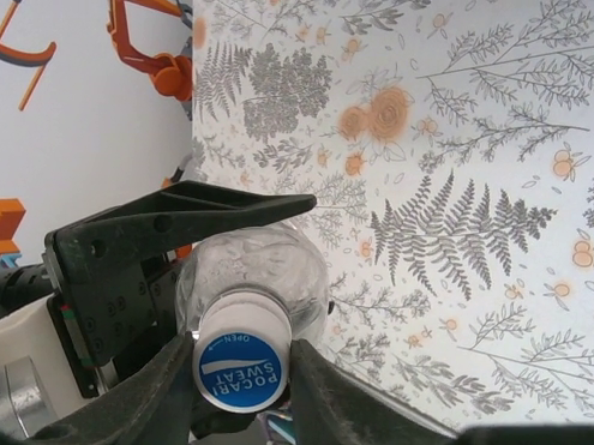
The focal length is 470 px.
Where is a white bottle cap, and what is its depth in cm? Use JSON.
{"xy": [240, 361], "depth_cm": 13.8}
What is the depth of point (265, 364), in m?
0.138
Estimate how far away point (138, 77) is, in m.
0.708
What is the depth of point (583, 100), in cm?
28.7
